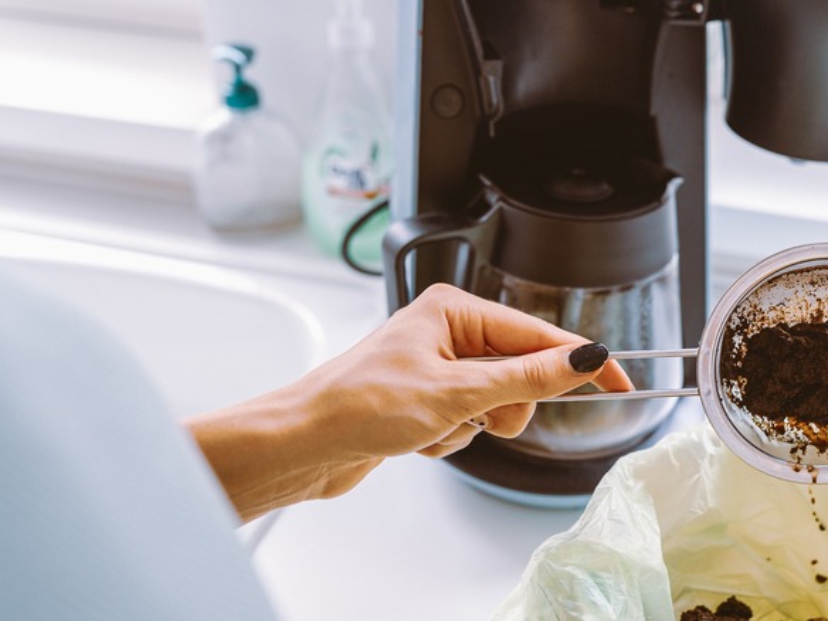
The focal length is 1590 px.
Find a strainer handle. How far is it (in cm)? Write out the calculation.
Location: (633, 392)
Edge pixels: (471, 357), (698, 389)
Size in the image = √((698 − 471)² + (389 − 357)²) = 229 px
Real size ≈ 7.8 cm
Depth = focal length × real size ÷ size in the image = 1590 × 7.8 ÷ 229 = 54.2 cm
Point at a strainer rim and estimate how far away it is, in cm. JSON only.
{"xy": [776, 268], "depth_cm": 58.6}
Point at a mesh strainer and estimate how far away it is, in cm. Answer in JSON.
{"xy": [817, 304], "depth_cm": 60.2}
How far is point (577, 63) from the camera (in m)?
0.679
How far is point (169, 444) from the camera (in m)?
0.387
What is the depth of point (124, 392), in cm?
38.2
